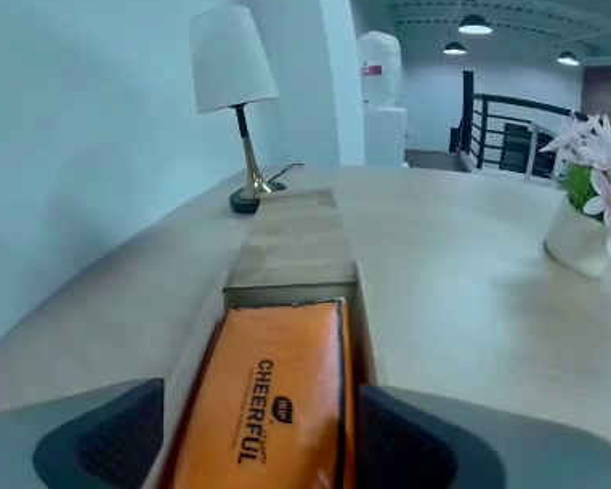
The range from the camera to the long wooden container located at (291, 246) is 230mm.
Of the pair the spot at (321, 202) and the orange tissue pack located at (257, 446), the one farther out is the spot at (321, 202).
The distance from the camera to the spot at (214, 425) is 90mm.
